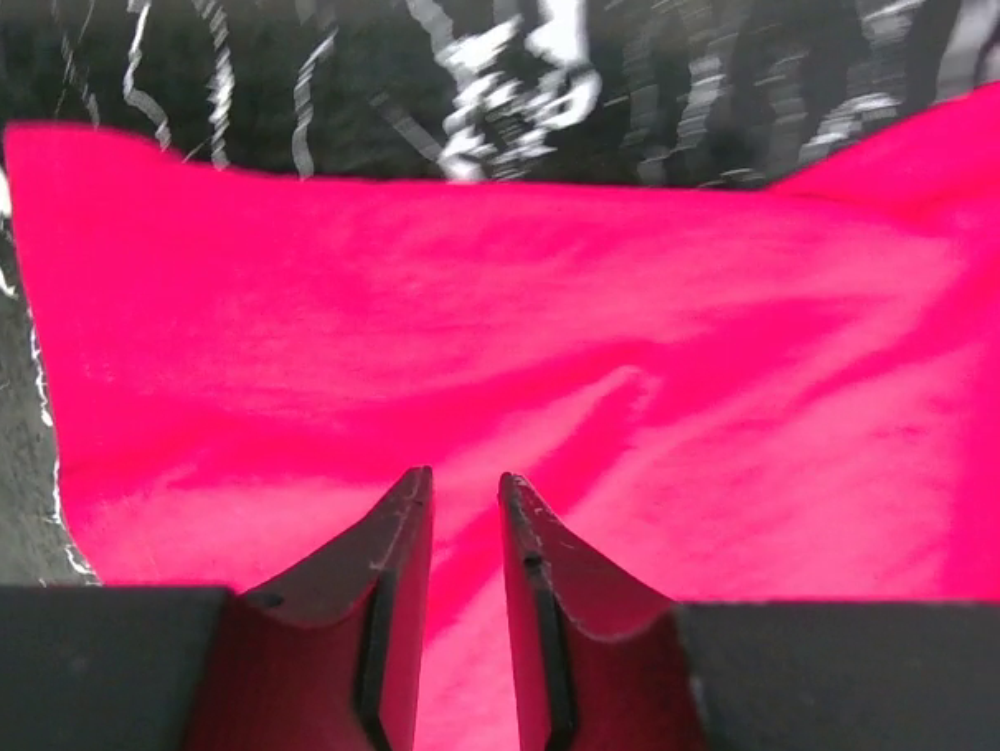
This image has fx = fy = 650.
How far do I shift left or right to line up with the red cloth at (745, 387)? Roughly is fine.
0.13 metres right
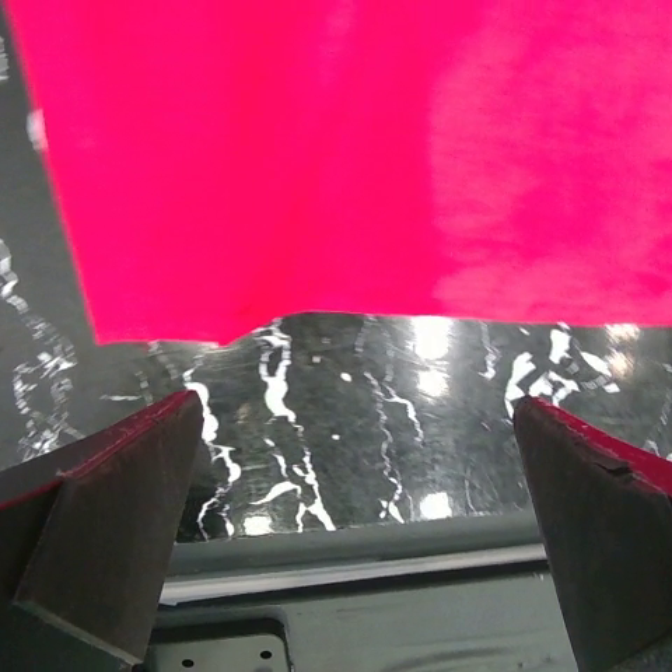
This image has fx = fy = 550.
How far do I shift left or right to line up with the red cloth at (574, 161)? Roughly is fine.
0.08 metres right
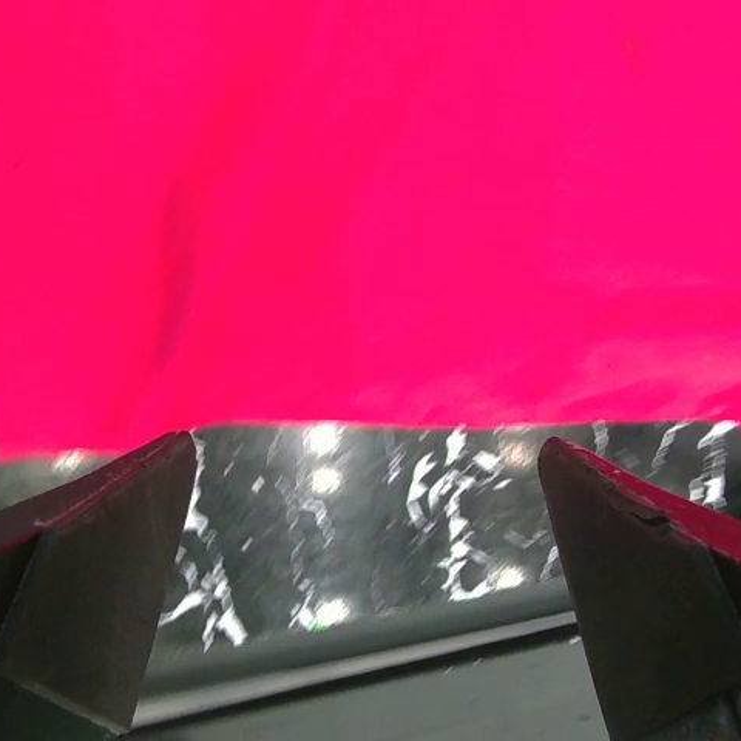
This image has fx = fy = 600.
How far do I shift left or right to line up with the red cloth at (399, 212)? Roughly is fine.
0.01 metres right
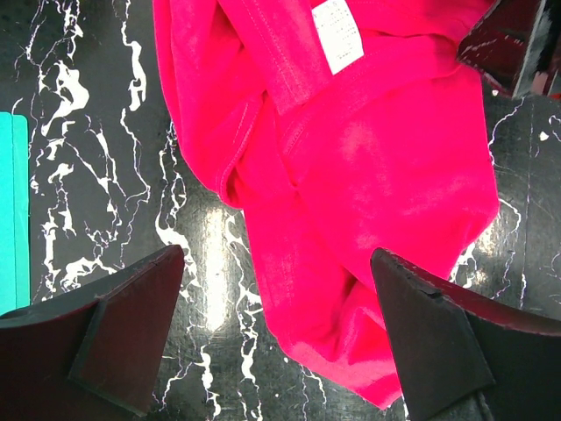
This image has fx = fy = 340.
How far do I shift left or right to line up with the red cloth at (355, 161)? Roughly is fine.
0.05 metres right
